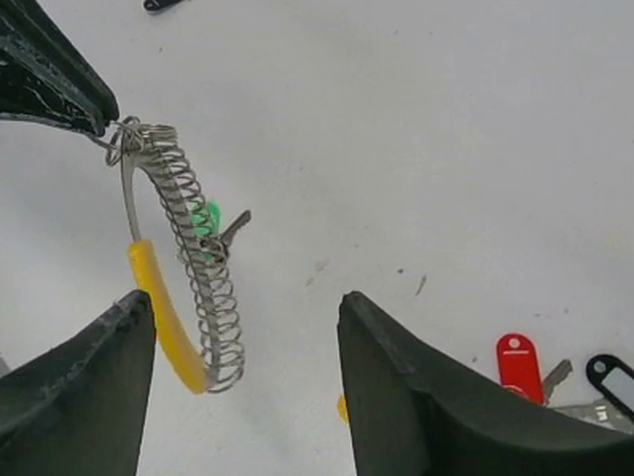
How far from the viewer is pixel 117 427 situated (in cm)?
10.4

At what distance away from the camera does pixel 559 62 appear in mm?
472

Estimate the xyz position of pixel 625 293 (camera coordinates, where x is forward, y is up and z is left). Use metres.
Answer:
(0.390, -0.033, -0.183)

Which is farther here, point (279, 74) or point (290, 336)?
point (279, 74)

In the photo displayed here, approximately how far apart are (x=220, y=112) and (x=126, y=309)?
398 millimetres

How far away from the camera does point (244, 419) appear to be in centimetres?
38.9

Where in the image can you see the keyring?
(171, 187)

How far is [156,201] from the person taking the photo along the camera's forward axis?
1.553ft

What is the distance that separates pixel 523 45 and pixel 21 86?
39.4cm

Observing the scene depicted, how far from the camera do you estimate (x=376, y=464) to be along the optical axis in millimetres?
107

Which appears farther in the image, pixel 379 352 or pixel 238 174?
pixel 238 174

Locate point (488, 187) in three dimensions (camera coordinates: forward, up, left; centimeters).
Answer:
(43.6, 3.5, -11.5)

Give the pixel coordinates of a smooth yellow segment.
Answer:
(158,314)

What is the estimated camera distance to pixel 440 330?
396 millimetres

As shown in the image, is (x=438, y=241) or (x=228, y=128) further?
(x=228, y=128)

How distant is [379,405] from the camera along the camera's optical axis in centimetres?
10.3

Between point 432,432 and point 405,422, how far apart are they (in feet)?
0.040

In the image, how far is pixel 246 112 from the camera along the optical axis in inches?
19.63
